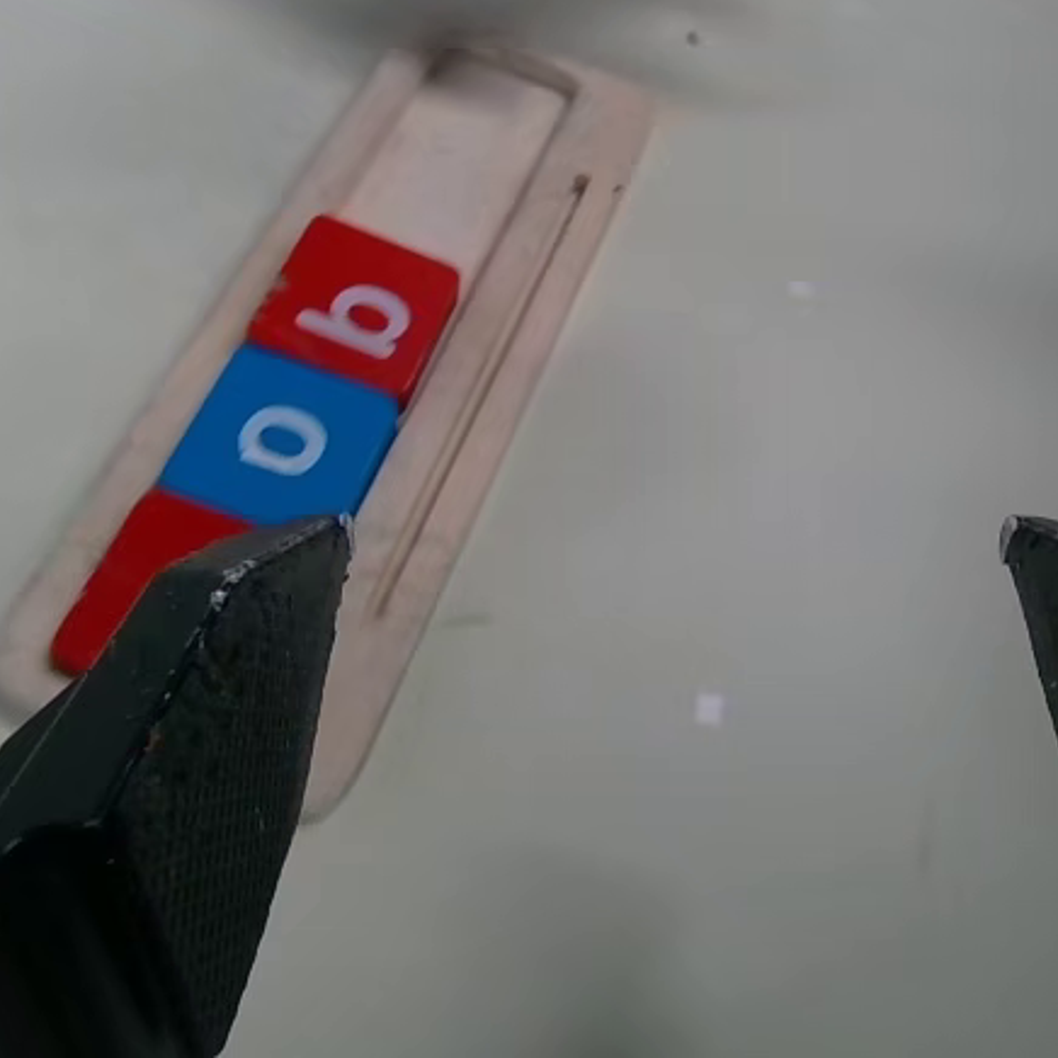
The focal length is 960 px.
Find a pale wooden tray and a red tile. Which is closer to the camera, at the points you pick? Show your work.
Pale wooden tray: pixel (486, 158), depth ≈ 20.6 cm
Red tile: pixel (168, 525), depth ≈ 15.6 cm
Depths: 15.6 < 20.6
Closer: red tile
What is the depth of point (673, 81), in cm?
22.5
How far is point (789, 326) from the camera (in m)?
0.201
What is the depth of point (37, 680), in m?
0.146
